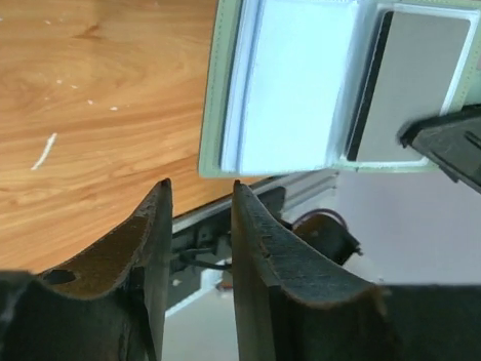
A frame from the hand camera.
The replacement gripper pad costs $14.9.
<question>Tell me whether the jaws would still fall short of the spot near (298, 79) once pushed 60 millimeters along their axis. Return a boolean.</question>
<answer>True</answer>
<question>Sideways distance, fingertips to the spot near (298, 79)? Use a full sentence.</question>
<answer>The lateral shift required before the jaws line up with the spot near (298, 79) is 47 millimeters right.</answer>
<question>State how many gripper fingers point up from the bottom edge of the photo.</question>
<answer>Two</answer>
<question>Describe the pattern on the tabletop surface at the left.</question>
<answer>It has a wood-grain pattern with a few small pale marks.</answer>
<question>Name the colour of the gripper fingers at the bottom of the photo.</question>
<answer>Black</answer>
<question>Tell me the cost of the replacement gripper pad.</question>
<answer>The replacement gripper pad costs $14.9.</answer>
